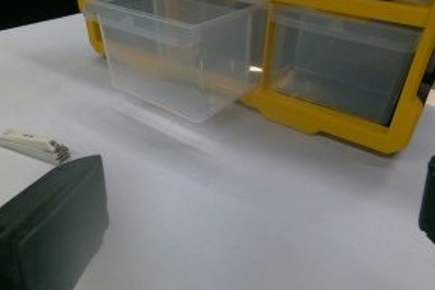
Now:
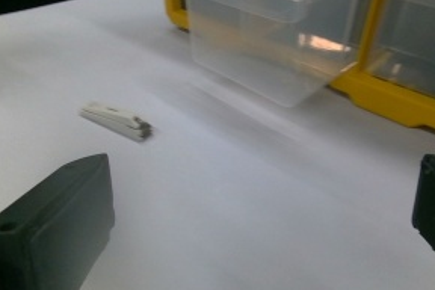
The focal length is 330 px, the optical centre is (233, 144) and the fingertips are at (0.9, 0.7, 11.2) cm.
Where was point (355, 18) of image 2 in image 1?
[253, 43]
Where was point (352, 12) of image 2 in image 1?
[249, 37]
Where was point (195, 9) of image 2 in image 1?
[109, 38]
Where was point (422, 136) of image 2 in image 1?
[322, 142]
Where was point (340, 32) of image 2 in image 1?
[241, 54]
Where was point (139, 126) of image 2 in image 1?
[56, 149]
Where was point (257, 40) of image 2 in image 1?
[175, 65]
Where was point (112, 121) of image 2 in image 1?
[28, 146]
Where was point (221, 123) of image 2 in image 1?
[140, 142]
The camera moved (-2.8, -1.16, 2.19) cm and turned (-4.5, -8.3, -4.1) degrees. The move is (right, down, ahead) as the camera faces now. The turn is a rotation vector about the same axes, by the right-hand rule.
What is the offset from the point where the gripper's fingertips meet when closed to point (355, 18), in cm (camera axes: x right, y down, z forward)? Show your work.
Match in image 1: (253, 43)
Lens distortion: small
Corrected for the turn = (253, 43) rotated by (4.5, 8.3, 4.1) degrees = (312, 15)
Parallax in x = 312 − 355 = -43 px
Pixels from centre = 312 − 233 = 79 px
Depth = (focal length × move right − pixels from centre × move ahead) / parallax = (330 × (-2.8) − 79 × 2.19) / (-43) = (-924 − 173.01) / (-43) = -1097.01 / (-43) = 25.5 cm
Right of the camera = (x − centre x) × depth / focal length = (355 − 233) × 25.5 / 330 = 9.4 cm
Down from the camera = (y − centre y) × depth / focal length = (18 − 144) × 25.5 / 330 = -9.7 cm
Offset = (right, down, depth) − fingertips = (9.4, -9.7, 25.5) − (0.9, 0.7, 11.2) = (8.5, -10.4, 14.3) cm
Between the fingers? no
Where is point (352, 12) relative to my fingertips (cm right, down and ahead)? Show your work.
Match in image 1: (249, 37)
Lens distortion: small
Corrected for the turn = (249, 37) rotated by (4.5, 8.3, 4.1) degrees = (308, 8)
Parallax in x = 308 − 352 = -44 px
Pixels from centre = 308 − 233 = 75 px
Depth = (focal length × move right − pixels from centre × move ahead) / parallax = (330 × (-2.8) − 75 × 2.19) / (-44) = (-924 − 164.25) / (-44) = -1088.25 / (-44) = 24.7 cm
Right of the camera = (x − centre x) × depth / focal length = (352 − 233) × 24.7 / 330 = 8.9 cm
Down from the camera = (y − centre y) × depth / focal length = (12 − 144) × 24.7 / 330 = -9.9 cm
Offset = (right, down, depth) − fingertips = (8.9, -9.9, 24.7) − (0.9, 0.7, 11.2) = (8.0, -10.6, 13.5) cm
Between the fingers? no
